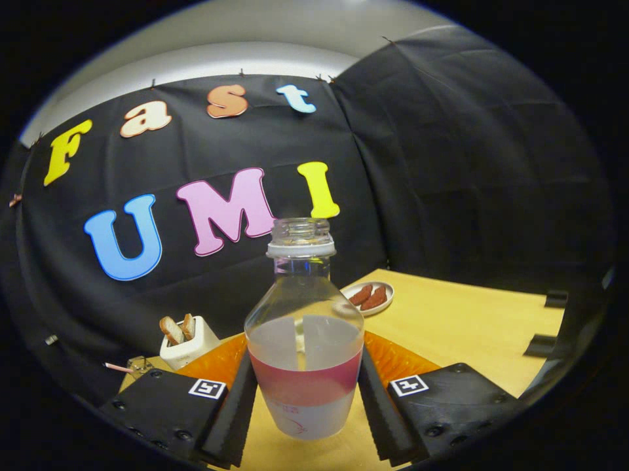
camera to the spot at 171,219 distance pls
(Unit: cm) Reply in plain English. 61.4 cm from the camera.
Tell me how far into the scene the spot at 361,163 sits, measured from the camera. (Unit: cm) Reply in plain English. The spot at 361,163 sits about 110.9 cm away.
Of the spot at 442,256 and the spot at 464,137, which one is farther from the camera? Reply in plain English. The spot at 442,256 lies farther out.
Of the spot at 263,96 and the spot at 166,129, which is a longer way from the camera? Reply in plain English. The spot at 263,96 is the more distant one.
I need to know if the spot at 239,90 is closer than 50 cm to the camera. Write 1 for yes and 0 for no. 0
How far is the spot at 239,90 located from the spot at 171,219? (Unit: cm) Reply in plain English. 76.9 cm
